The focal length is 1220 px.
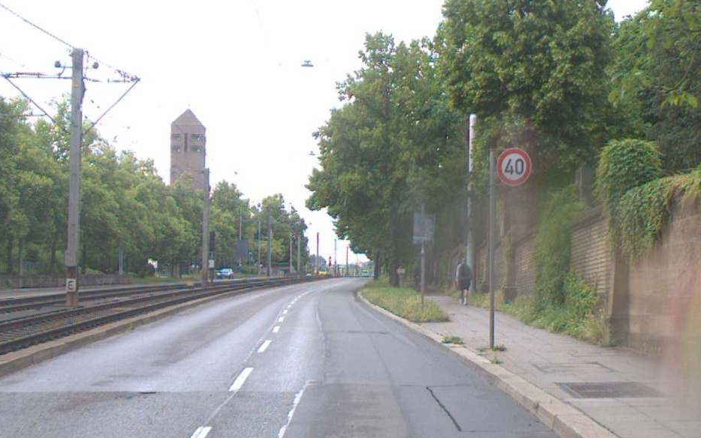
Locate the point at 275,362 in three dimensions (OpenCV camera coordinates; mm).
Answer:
(-1055, 1940, 17270)

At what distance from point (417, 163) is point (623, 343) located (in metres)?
57.4

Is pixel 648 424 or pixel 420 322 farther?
pixel 420 322

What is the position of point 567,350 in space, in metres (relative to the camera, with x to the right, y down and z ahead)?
(3.29, 1.90, 18.34)

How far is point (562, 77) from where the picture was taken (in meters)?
40.5

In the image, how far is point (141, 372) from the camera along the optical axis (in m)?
16.2

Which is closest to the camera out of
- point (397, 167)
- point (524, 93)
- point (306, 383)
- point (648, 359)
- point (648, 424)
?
point (648, 424)

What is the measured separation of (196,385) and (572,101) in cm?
2962

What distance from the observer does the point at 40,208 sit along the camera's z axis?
3163 inches

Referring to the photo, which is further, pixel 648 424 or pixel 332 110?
pixel 332 110

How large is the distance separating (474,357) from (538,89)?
24956 millimetres

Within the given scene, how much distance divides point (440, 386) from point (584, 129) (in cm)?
2941

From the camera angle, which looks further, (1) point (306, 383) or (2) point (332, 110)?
(2) point (332, 110)

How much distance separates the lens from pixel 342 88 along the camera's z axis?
7991 cm

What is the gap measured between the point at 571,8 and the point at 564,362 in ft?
90.5

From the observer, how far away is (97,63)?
39.5m

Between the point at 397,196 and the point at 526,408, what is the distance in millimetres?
66472

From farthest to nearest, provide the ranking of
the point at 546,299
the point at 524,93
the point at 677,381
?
the point at 524,93 → the point at 546,299 → the point at 677,381

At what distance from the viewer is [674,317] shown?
17.2 metres

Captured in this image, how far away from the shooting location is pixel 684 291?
54.6 feet

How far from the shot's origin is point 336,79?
79825 mm

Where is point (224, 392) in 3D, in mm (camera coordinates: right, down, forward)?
(-1362, 1799, 13249)

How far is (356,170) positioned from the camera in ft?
258
